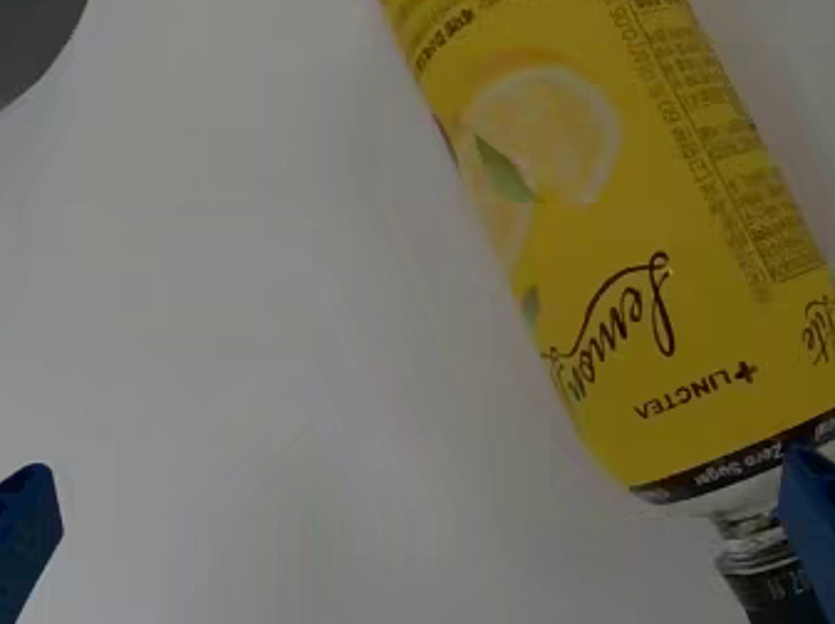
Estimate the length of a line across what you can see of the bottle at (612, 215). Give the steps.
Real span ~ 5.9 cm
Edge pixels: (507, 271), (759, 139)
Span in the image = sqrt((759 - 507)**2 + (271 - 139)**2) = 284 px
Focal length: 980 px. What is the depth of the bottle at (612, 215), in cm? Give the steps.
Depth = focal length * real span / span in the image = 980 * 5.9 / 284 = 20.4 cm
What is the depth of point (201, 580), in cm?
31.2
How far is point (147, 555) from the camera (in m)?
0.324
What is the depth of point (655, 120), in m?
0.191
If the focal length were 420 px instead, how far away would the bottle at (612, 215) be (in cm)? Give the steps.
Depth = focal length * real span / span in the image = 420 * 5.9 / 284 = 8.7 cm
